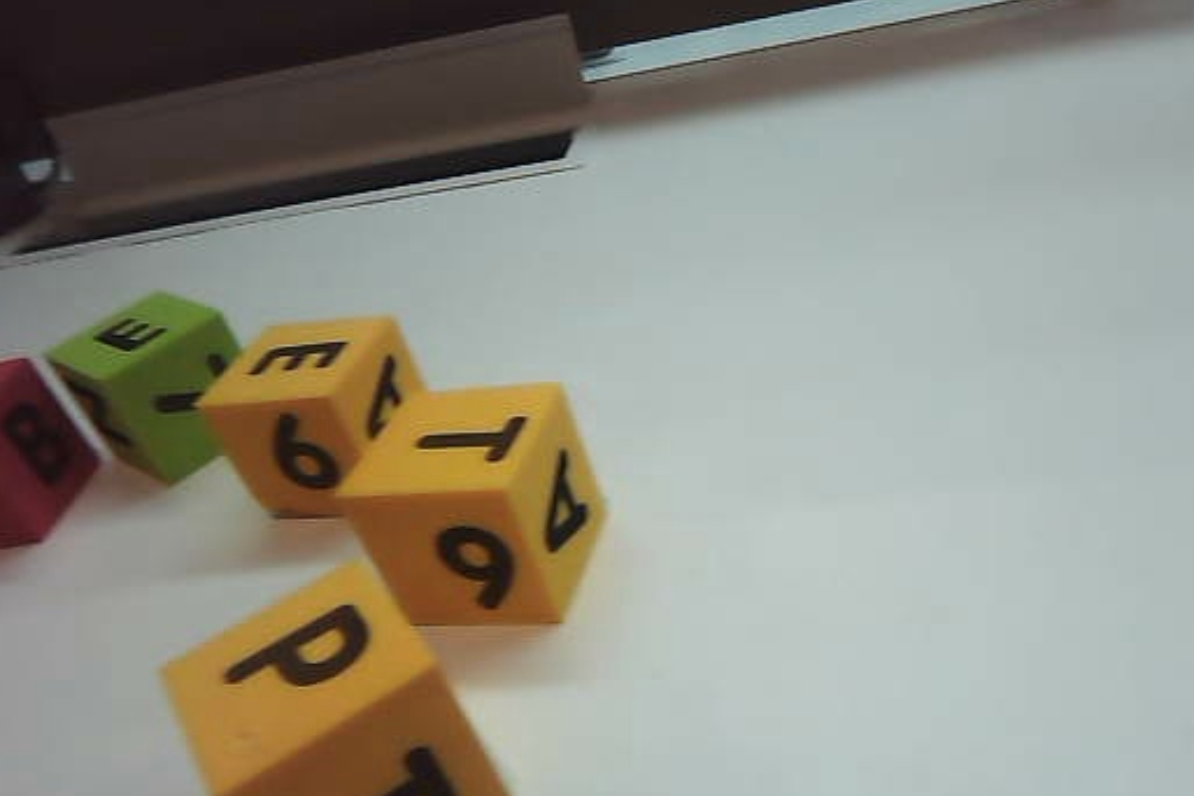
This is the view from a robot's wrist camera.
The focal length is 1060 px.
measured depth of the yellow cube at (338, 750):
22.0 cm
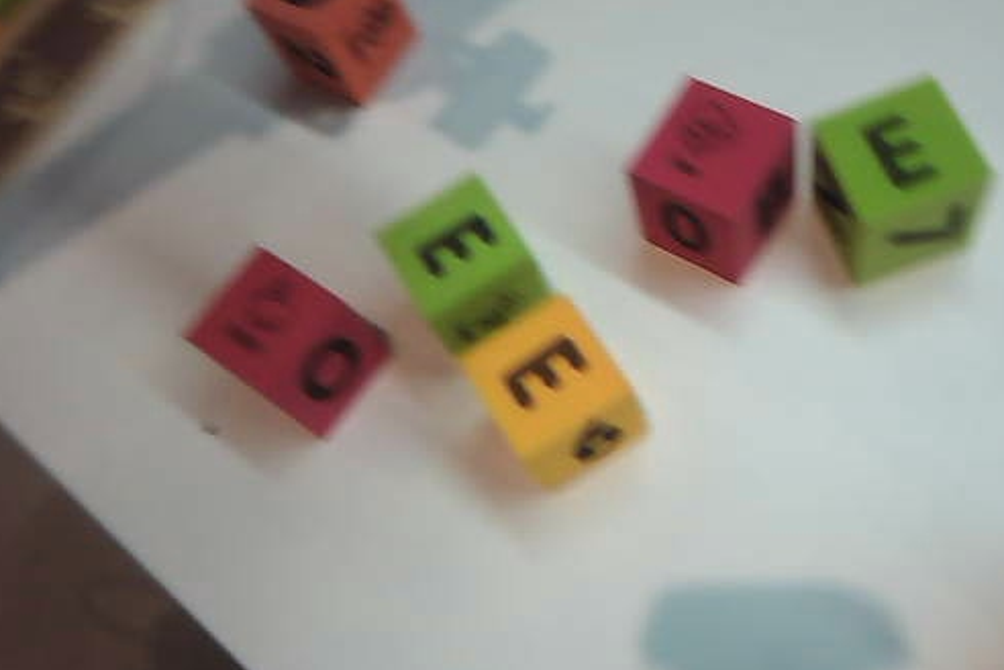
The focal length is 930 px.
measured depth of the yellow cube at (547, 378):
34.9 cm
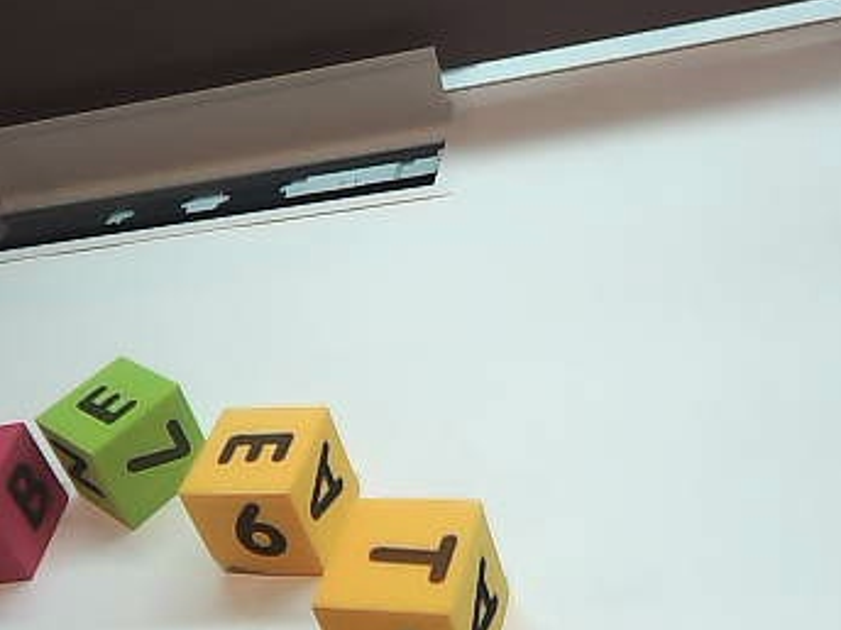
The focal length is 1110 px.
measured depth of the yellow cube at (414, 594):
37.2 cm
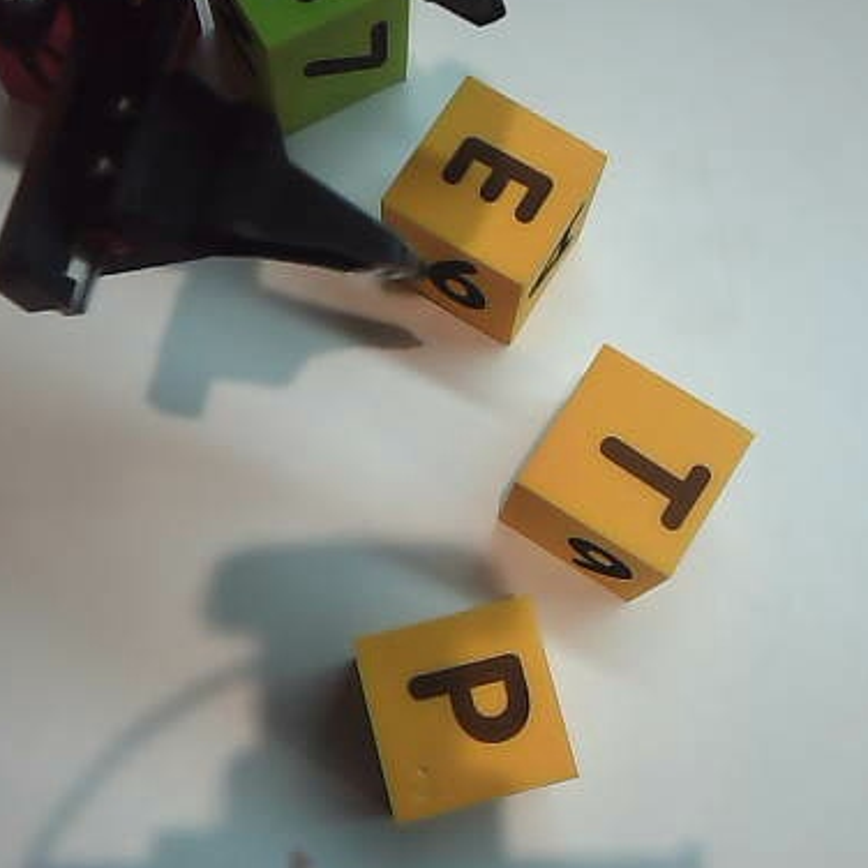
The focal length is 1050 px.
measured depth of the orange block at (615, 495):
29.4 cm
